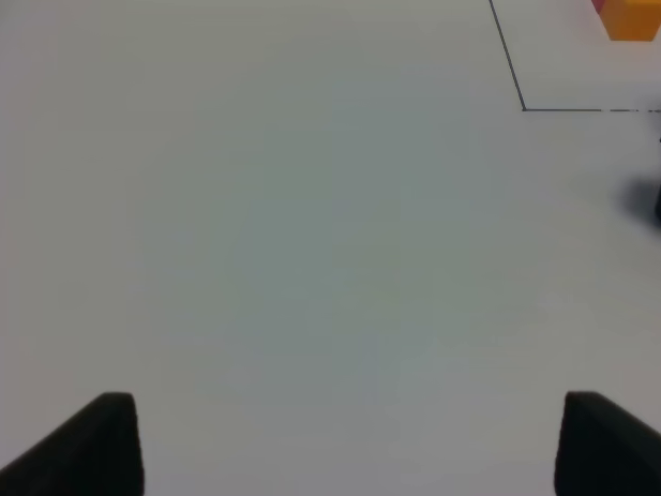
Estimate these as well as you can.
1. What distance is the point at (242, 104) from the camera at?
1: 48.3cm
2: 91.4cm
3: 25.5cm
1
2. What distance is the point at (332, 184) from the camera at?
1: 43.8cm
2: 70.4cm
1
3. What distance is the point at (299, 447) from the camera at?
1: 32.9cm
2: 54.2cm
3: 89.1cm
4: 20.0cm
1
